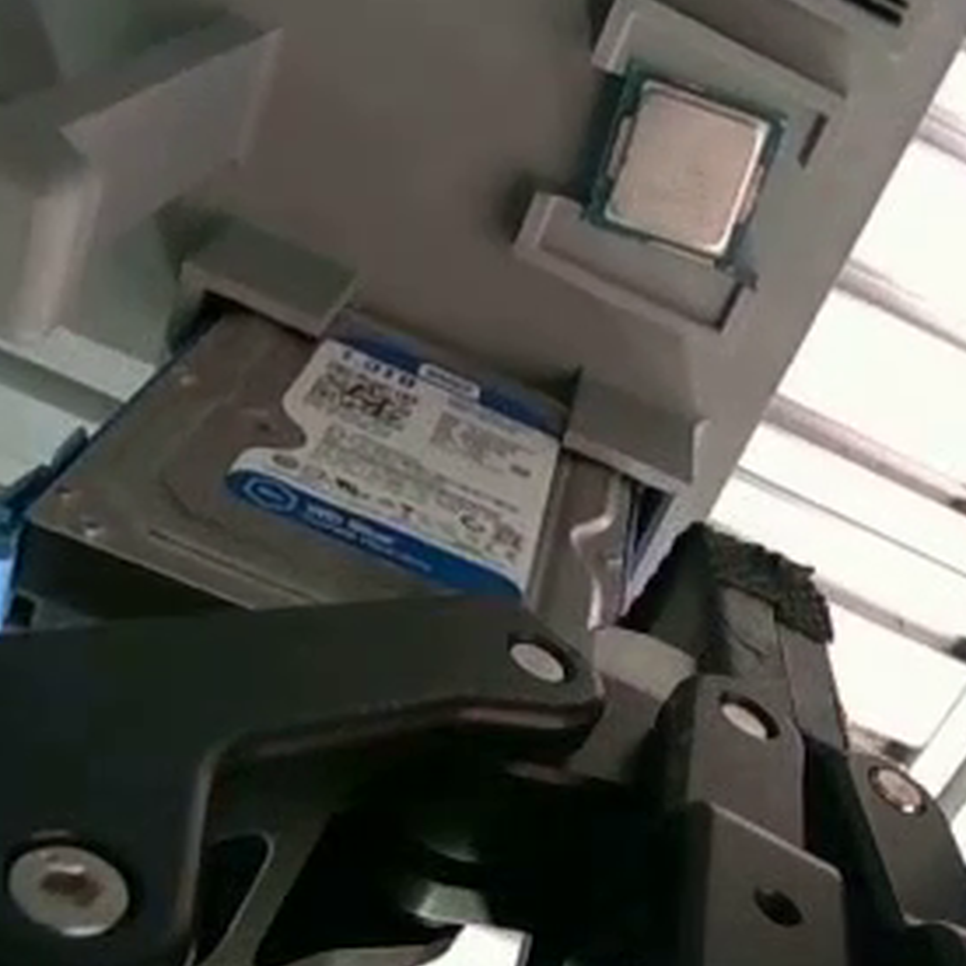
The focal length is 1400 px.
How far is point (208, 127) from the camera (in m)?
0.298
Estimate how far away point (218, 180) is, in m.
0.337
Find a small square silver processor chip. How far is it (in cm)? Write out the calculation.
Position in the image: (691, 155)
Edges: (662, 239), (709, 99)
Apparent size = √((709 - 662)² + (239 - 99)²) = 148 px
Actual size ≈ 3.2 cm
Depth = focal length × actual size / apparent size = 1400 × 3.2 / 148 = 30.3 cm
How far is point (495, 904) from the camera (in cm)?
11.1
